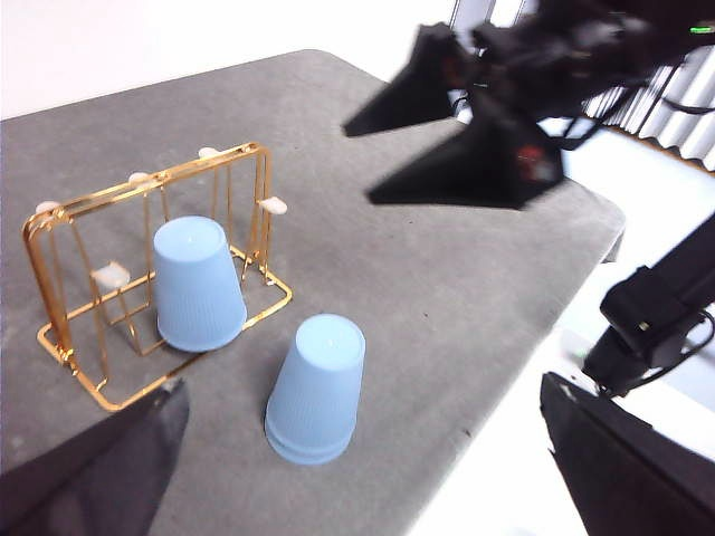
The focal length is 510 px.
Question: Can you measure the surface at (94,497) to the surface at (114,51)?
Answer: 36.8 inches

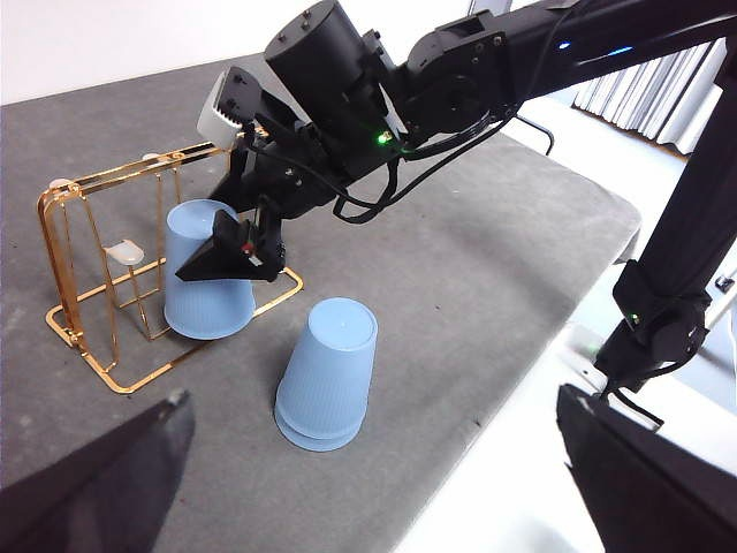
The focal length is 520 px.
Question: Can you measure the mid cup near (207,294) to the gold cup holder near (69,277)?
Answer: 4.3 inches

